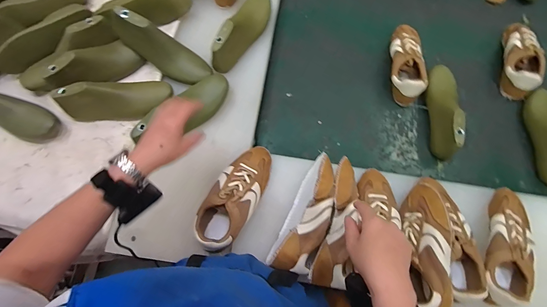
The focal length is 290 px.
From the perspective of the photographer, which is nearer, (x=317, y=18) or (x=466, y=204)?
(x=466, y=204)

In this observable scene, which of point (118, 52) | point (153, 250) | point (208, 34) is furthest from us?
point (208, 34)

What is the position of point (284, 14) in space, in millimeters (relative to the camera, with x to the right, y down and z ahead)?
(31, -380, 790)

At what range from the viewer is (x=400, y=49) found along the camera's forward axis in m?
0.705

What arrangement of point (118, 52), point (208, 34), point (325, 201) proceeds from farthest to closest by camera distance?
point (208, 34)
point (118, 52)
point (325, 201)

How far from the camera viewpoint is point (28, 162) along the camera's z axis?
60.9 cm

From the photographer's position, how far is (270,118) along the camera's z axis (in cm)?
69.8

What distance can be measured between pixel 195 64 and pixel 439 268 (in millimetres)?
626

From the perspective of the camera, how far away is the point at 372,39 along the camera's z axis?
0.785 metres

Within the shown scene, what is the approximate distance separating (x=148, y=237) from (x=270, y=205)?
25.2 centimetres

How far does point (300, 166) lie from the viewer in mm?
611

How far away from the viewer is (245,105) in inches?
26.10

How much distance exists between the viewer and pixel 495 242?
0.526 m

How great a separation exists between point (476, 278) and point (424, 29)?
63.8 centimetres

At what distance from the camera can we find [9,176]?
59.2 centimetres

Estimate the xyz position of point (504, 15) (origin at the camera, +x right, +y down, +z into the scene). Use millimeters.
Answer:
(647, -386, 807)

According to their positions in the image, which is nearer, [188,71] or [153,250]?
[153,250]

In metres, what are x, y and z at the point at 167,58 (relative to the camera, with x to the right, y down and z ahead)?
(-0.234, -0.209, 0.637)

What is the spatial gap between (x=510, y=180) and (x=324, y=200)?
1.582ft

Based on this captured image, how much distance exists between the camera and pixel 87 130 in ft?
2.061

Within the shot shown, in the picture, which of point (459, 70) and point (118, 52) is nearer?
point (118, 52)

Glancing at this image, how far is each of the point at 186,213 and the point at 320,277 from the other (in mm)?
302

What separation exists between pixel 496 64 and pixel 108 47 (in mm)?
951
